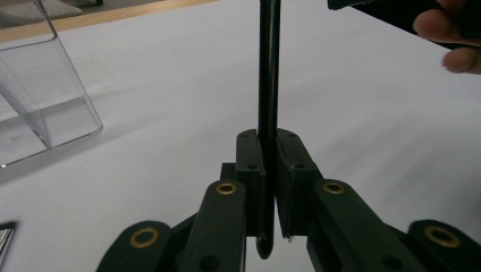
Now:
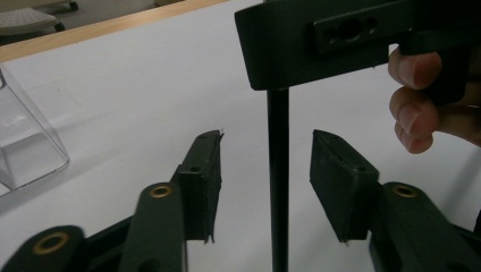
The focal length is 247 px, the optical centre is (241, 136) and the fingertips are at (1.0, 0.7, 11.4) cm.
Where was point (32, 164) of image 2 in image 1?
[68, 126]
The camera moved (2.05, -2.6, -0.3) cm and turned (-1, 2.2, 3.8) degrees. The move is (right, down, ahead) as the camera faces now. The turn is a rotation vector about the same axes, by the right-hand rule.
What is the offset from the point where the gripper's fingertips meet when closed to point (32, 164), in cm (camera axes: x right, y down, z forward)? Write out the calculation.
Same point in image 1: (68, 126)
Lens distortion: small
Corrected for the turn = (68, 126) rotated by (1, -2.2, -3.8) degrees = (53, 133)
Parallax in y = 133 - 164 = -31 px
Pixels from centre = 133 - 136 = -3 px
Depth = (focal length * move down - pixels from centre * move ahead) / parallax = (247 * (-2.6) - (-3) * (-0.3)) / (-31) = (-642.2 - 0.9) / (-31) = -643.1 / (-31) = 20.7 cm
Right of the camera ~ -17.7 cm
Down from the camera ~ 2.5 cm
From the fingertips = (right, down, depth) - fingertips = (-17.7, 2.5, 20.7) - (1.0, 0.7, 11.4) = (-18.7, 1.8, 9.3) cm
Between the fingers? no
